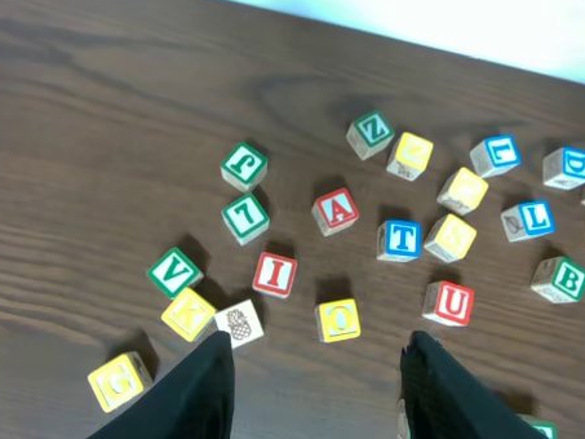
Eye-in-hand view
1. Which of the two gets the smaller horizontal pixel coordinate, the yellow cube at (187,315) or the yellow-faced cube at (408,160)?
the yellow cube
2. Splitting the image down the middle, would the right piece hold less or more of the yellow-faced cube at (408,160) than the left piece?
more
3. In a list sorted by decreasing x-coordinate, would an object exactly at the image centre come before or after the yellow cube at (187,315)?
before
